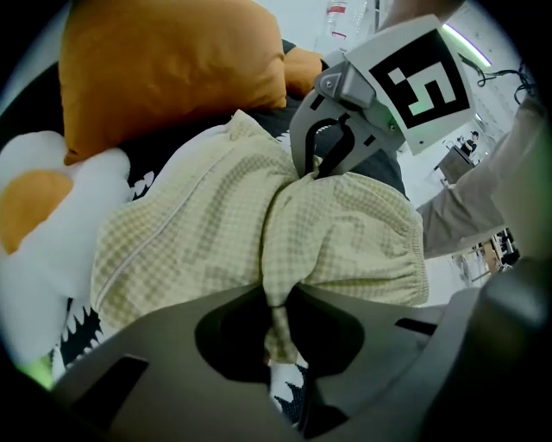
How much distance separates the camera from the shorts near column 278, row 315 (millimeters)? Roughly is fine. Answer in JSON. Answer: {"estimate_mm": 94}
Please tell me the depth of the spot at column 332, row 211 as seen from the camera. Report lengths in millimeters. Roughly is fine. Answer in JSON. Answer: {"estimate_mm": 138}
Depth comparison between the spot at column 230, row 148 and the spot at column 257, row 235: which is farther? Answer in JSON. Answer: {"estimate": "spot at column 230, row 148"}
What is the distance between the camera and the spot at column 272, row 110 (millimeters)? Roughly is fine. Answer in JSON. Answer: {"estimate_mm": 289}
Can you tell how far the spot at column 227, row 173 is from the camera (millimeters)? Roughly is fine. Answer in JSON. Answer: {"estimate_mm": 141}
Depth of the spot at column 357, row 137 from the viewer (millimeters)? Roughly is fine. Answer in JSON. Answer: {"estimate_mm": 108}
how far is it the spot at column 230, row 148 to the shorts near column 278, row 315
Report lengths in millimeters. Roughly is fine. Answer in JSON. Answer: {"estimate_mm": 197}
